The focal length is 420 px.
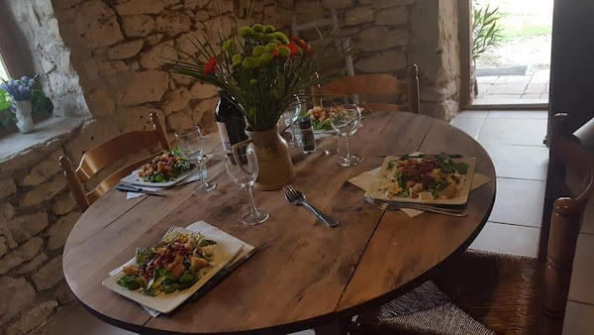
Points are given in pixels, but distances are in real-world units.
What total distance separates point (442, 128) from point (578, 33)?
1.40 meters

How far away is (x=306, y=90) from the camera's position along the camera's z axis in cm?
123

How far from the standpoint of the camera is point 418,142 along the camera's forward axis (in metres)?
1.34

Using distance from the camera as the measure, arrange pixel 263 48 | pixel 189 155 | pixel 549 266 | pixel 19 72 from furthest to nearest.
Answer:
pixel 19 72 > pixel 189 155 > pixel 263 48 > pixel 549 266

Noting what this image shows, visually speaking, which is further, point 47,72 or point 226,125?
point 47,72

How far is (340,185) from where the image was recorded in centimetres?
115

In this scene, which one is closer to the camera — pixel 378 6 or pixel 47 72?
pixel 47 72

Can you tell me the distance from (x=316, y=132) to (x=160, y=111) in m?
1.16

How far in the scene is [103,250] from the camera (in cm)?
102

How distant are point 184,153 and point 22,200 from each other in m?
0.94

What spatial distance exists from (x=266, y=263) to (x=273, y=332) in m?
0.17

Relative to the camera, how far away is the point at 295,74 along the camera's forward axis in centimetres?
110

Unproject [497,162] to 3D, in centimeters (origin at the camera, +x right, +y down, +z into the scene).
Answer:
(125, -3, 260)

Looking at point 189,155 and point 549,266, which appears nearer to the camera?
point 549,266

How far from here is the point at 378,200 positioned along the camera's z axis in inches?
40.4

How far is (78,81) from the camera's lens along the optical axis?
195cm

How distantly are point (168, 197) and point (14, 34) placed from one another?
1.44 m

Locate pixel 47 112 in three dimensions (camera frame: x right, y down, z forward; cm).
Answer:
(-124, -27, 206)

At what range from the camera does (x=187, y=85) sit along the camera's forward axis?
97.1 inches

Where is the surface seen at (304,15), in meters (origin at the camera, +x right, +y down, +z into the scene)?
(0.06, -1.21, 3.33)

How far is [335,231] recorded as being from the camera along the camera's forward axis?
94 cm

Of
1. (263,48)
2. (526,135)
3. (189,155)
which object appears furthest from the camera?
(526,135)

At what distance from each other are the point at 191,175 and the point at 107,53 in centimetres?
109
